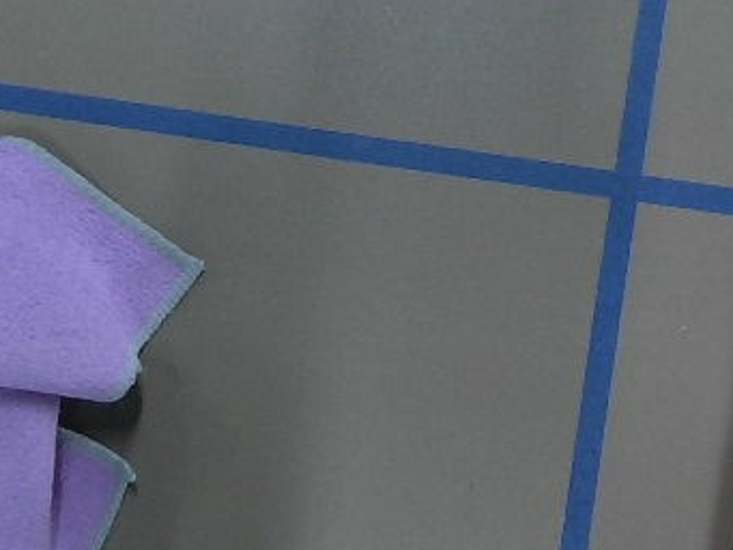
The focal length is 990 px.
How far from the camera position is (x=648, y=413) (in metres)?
0.366

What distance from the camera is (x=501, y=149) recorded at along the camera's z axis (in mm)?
374

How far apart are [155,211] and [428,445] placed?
13.4 centimetres

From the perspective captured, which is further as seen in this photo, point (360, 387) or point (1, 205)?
point (360, 387)

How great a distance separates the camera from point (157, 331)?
14.48 inches

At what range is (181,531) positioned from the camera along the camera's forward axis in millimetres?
361

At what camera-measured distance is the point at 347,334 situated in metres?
0.368

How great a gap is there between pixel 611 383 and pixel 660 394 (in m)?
0.018

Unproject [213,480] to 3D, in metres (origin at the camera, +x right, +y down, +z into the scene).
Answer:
(-0.056, 0.076, 0.363)

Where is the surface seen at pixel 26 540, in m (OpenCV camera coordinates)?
(-0.115, 0.090, 0.329)

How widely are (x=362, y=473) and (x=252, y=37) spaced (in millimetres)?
168

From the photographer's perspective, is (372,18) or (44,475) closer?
(44,475)

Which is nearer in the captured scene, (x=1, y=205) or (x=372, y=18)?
(x=1, y=205)

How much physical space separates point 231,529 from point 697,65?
24.4 cm

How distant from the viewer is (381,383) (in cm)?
36.6

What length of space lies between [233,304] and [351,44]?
0.107 meters

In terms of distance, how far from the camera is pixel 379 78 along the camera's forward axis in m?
0.376

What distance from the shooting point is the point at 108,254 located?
365 millimetres

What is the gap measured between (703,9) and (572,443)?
0.169m

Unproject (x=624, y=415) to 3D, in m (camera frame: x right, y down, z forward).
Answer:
(0.095, 0.052, 0.366)

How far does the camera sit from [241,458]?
1.194ft
